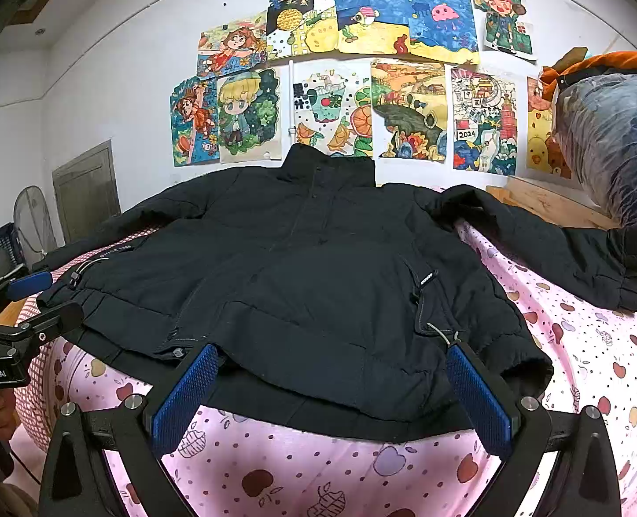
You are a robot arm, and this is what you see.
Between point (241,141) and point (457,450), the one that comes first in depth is point (457,450).
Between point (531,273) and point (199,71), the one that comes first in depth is point (531,273).
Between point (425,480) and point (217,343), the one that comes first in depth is point (425,480).
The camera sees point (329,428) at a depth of 14.3 cm.
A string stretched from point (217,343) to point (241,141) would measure 92.8 cm.
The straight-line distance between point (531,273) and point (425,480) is 29.5 cm.
